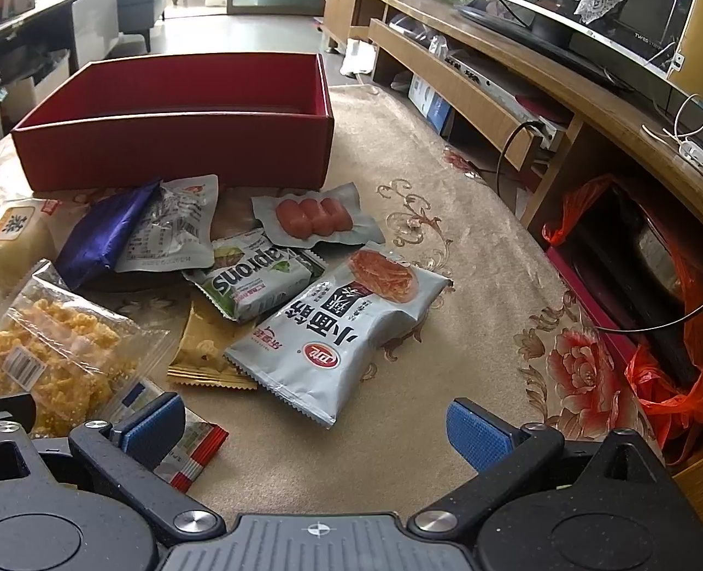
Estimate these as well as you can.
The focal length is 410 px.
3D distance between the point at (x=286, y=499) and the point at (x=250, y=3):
2.79 m
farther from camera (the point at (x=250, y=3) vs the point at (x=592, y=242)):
the point at (x=250, y=3)
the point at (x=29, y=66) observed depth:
0.65 m
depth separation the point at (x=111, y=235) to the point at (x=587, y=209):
0.25 m
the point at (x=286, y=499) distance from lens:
0.17 m
